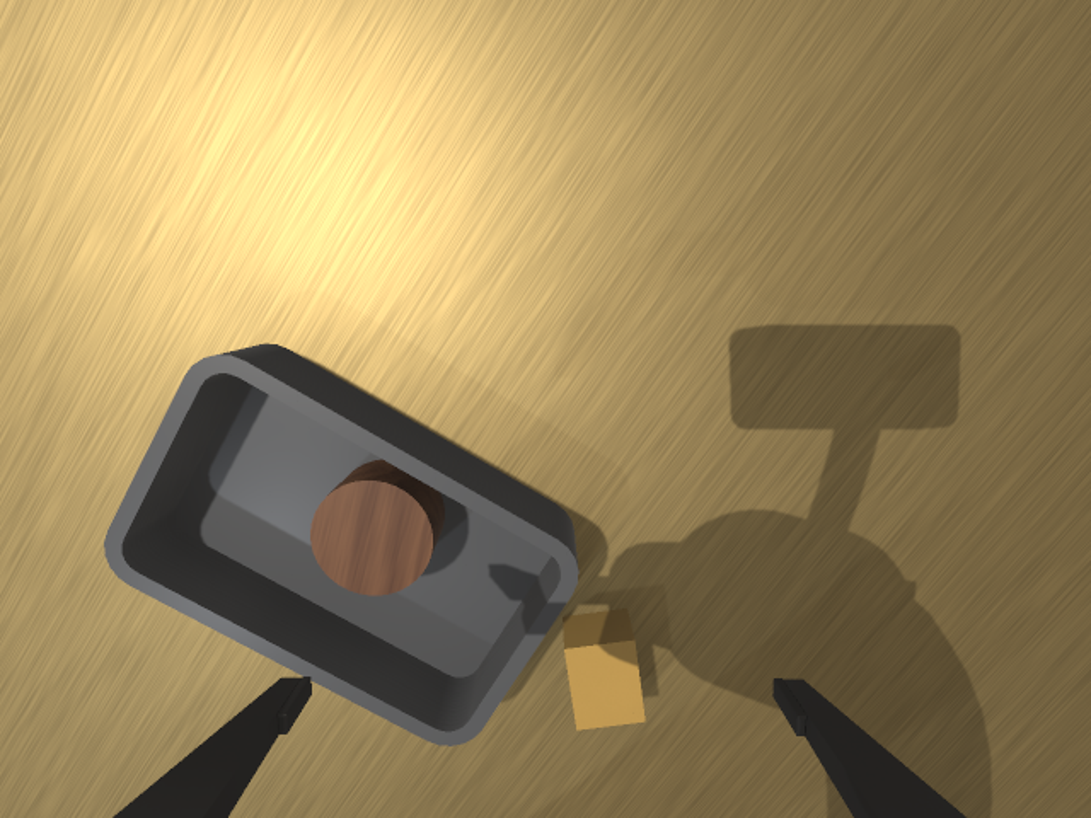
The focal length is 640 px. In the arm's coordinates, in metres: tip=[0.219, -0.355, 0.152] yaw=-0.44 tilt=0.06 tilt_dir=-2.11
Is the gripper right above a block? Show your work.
Block: at (602, 668)
Where the gripper would land: (544, 519)
Error right in the picture ≈ 0.022 m
Error up in the picture ≈ -0.052 m
Picture right, in the arm's axes = (cos(yaw), sin(yaw)) = (cos(-0.44), sin(-0.44)) = (0.905, -0.426)
Picture up, in the arm's axes = (-sin(yaw), cos(yaw)) = (0.426, 0.905)
Move = error right · picture right + error up · picture up = 0.022 · (0.905, -0.426) + (-0.052) · (0.426, 0.905) = (-0.002, -0.056) m
Goal = tip + move = (0.219, -0.355) + (-0.002, -0.056) = (0.217, -0.411) m
Length of the move = √((-0.002)² + (-0.056)²) = 0.056 m
Lined up (within 0.02 m)? 0.056 ≥ 0.02, so no
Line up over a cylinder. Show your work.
Cylinder: at (377, 529)
Where the gripper would land: (544, 519)
Error right in the picture ≈ -0.061 m
Error up in the picture ≈ 0.007 m
Picture right, in the arm's axes = (cos(yaw), sin(yaw)) = (cos(-0.44), sin(-0.44)) = (0.905, -0.426)
Picture up, in the arm's axes = (-sin(yaw), cos(yaw)) = (0.426, 0.905)
Move = error right · picture right + error up · picture up = -0.061 · (0.905, -0.426) + 0.007 · (0.426, 0.905) = (-0.052, 0.032) m
Goal = tip + move = (0.219, -0.355) + (-0.052, 0.032) = (0.167, -0.323) m
Length of the move = √((-0.052)² + 0.032²) = 0.061 m
Lined up to begin with (within 0.02 m)? 0.061 ≥ 0.02, so no
